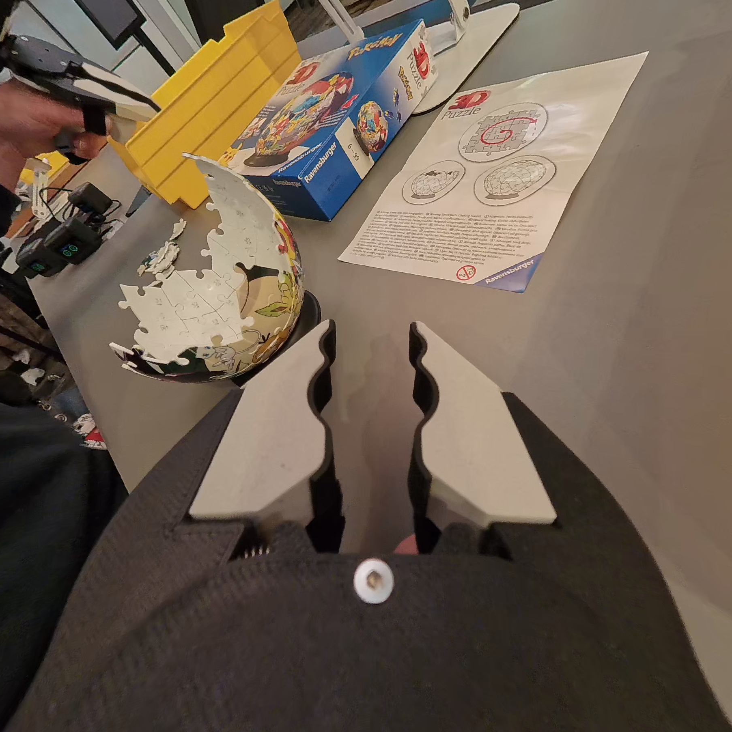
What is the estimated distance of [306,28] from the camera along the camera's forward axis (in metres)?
3.646

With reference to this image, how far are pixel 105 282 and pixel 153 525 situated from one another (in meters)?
0.609

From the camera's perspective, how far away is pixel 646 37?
223 millimetres

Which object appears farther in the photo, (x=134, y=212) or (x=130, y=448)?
(x=134, y=212)

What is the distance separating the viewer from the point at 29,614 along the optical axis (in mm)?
193

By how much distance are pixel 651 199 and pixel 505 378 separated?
0.410 ft

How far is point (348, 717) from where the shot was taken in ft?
0.128

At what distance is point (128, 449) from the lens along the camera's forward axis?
278 millimetres

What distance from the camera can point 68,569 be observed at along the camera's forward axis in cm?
21.5

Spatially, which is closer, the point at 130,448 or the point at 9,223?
the point at 130,448

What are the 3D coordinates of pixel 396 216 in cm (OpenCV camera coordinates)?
(2.5, -12.1, 25.9)

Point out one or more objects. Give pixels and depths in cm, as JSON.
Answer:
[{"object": "half-built puzzle ball", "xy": [219, 288], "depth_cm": 26.7}, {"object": "blue puzzle box", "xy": [333, 136], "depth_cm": 26.9}, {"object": "bin", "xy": [211, 106], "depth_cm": 42.9}, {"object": "instruction sheet", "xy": [489, 178], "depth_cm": 23.0}]

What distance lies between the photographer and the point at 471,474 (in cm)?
7.1

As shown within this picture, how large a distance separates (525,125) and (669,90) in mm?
82

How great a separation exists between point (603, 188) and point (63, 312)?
72.6cm

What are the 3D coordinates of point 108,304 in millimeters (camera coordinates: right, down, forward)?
(-360, -87, 464)

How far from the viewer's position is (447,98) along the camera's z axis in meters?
0.303

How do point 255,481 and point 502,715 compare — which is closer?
point 502,715
